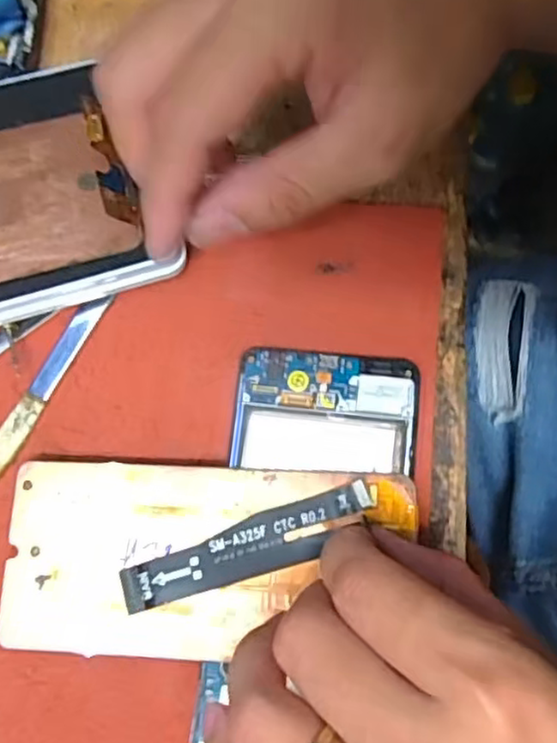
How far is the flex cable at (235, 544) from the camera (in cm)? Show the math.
Edge pixels: (123, 594), (374, 506)
Actual span ≈ 9.7 cm
Span in pixels = √((374 − 123)² + (594 − 506)²) = 266 px
Focal length ≈ 690 px
Distance = focal length × actual span ÷ span in pixels = 690 × 9.7 ÷ 266 = 25.2 cm
